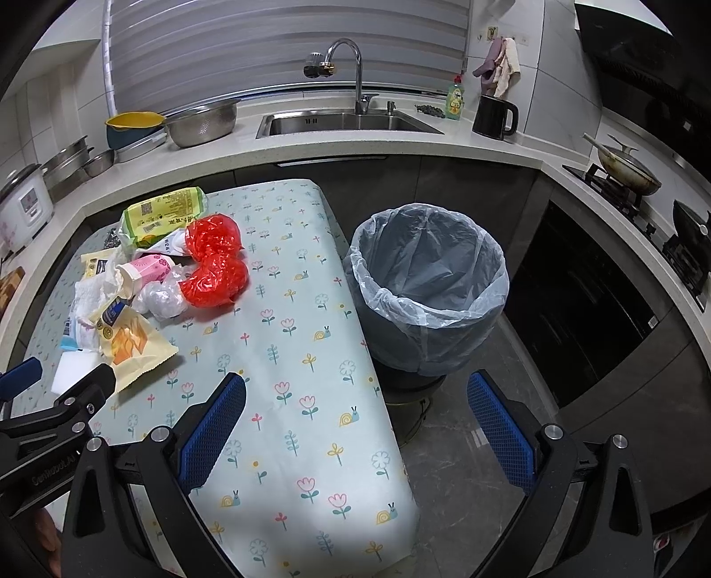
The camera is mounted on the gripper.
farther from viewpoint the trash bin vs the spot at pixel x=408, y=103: The spot at pixel x=408, y=103
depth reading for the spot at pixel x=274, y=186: 55.2cm
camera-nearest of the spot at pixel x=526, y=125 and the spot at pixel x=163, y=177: The spot at pixel x=163, y=177
